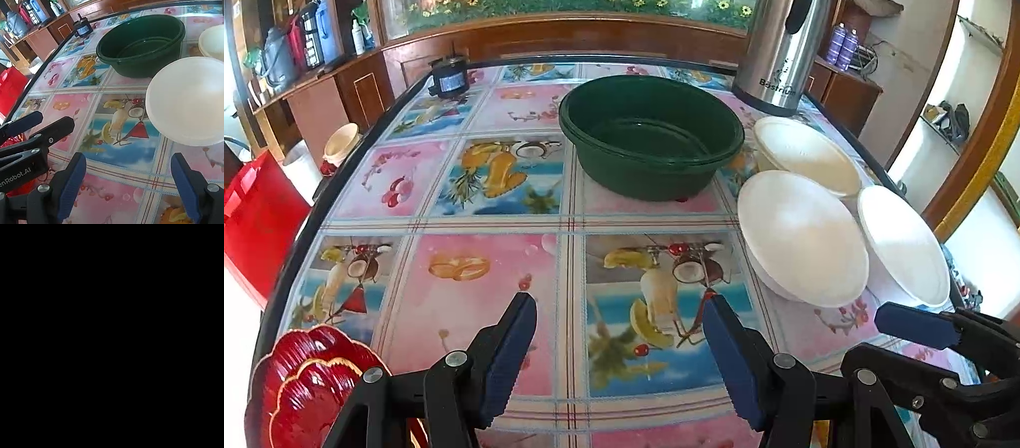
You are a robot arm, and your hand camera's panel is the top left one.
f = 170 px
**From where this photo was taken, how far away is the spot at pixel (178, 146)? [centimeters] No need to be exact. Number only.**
20

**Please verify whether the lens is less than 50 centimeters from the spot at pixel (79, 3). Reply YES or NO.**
NO

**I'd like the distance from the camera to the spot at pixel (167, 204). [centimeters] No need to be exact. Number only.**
16

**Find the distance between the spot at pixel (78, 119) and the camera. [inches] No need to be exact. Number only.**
12

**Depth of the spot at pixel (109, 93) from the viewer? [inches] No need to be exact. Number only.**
12

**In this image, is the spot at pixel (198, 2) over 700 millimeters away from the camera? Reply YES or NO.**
NO

